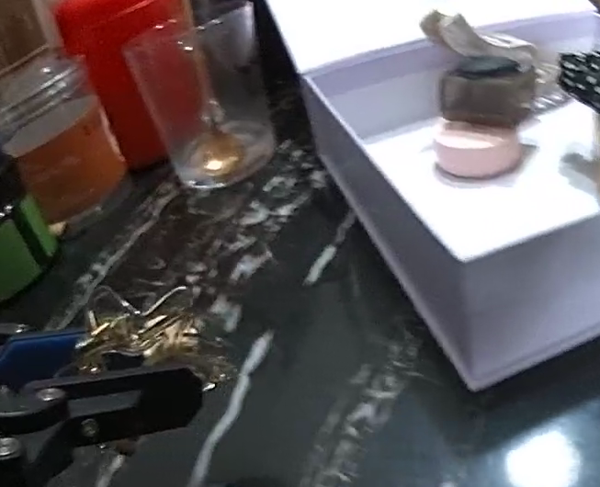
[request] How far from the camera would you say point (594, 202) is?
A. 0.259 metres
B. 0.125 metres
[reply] A
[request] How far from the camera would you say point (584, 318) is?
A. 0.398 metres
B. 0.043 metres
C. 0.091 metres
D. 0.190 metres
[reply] D
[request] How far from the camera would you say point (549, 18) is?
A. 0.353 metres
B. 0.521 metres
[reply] A
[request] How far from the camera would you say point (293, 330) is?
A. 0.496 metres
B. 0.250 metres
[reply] B
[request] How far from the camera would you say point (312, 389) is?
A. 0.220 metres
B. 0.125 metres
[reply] A
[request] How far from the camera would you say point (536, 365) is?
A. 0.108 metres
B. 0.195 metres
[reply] B
